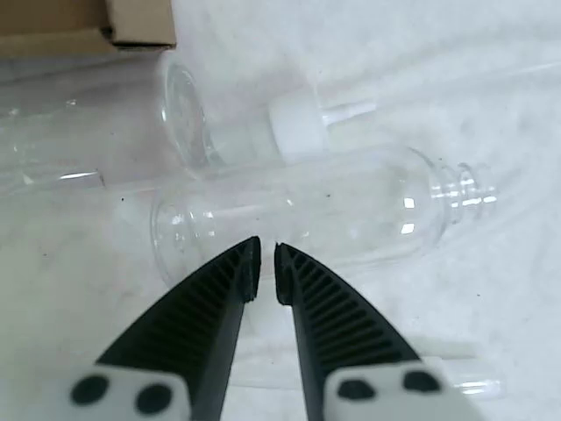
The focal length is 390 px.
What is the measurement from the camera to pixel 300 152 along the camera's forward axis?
0.474ft

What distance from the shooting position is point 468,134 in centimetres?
14.2

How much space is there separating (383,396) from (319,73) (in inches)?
4.06

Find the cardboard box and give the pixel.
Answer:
(88, 21)

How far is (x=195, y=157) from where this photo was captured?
0.149m

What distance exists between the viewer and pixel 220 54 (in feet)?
0.444

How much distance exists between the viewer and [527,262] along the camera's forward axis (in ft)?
0.523

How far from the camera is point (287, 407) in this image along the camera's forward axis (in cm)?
19.3

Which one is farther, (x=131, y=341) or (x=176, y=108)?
(x=176, y=108)

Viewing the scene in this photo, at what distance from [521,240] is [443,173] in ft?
0.143

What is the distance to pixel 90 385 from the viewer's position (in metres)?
0.072

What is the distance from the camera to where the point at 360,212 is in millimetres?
155

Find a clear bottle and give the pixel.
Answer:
(316, 215)

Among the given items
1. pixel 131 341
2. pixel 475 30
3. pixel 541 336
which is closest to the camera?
pixel 131 341

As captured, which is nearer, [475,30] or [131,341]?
[131,341]

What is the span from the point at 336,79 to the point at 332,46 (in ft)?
0.034

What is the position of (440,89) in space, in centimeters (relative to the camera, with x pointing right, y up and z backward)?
(5.3, 4.2, -13.7)

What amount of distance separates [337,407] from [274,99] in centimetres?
10.2

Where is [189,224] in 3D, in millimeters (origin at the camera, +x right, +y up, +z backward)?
(-39, -5, -159)
